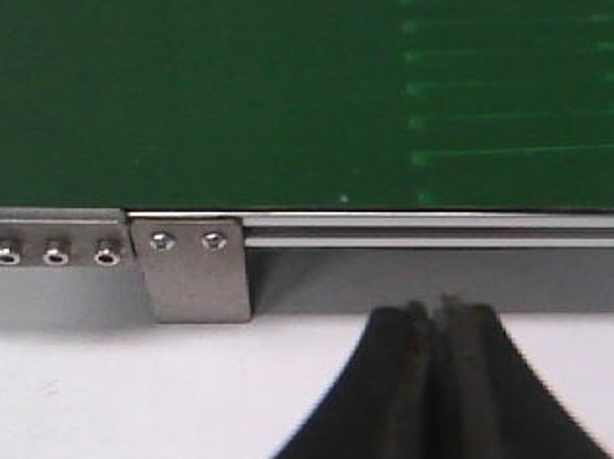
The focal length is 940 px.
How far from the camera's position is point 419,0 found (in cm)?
34.5

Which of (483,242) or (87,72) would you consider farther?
(87,72)

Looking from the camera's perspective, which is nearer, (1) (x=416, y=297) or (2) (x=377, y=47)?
(2) (x=377, y=47)

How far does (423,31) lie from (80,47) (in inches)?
4.68

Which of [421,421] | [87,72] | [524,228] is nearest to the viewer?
[421,421]

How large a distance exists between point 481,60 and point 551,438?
10.19 inches

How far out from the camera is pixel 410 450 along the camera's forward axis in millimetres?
88

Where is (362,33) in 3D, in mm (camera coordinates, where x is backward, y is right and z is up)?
(-336, 19, 70)

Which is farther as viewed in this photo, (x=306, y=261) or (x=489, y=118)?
(x=306, y=261)

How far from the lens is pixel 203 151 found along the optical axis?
0.31 meters

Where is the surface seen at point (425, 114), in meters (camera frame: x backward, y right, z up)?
(-0.316, 0.040, 0.039)

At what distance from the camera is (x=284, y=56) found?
33.0 centimetres

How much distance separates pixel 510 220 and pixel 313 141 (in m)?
0.07

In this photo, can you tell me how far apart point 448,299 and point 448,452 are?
0.25m

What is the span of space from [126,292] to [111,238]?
6.5 centimetres

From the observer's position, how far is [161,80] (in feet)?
1.07

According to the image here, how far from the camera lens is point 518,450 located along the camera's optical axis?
0.08 metres

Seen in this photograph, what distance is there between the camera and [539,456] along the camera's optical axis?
8.2 cm

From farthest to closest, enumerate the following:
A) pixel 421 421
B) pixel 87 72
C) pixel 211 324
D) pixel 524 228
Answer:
pixel 211 324 > pixel 87 72 > pixel 524 228 > pixel 421 421

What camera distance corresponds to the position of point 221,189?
301 millimetres

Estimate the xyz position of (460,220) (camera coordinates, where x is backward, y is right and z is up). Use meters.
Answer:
(-0.297, 0.048, 0.003)

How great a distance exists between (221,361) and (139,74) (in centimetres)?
10.5

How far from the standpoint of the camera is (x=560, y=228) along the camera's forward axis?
0.30 metres
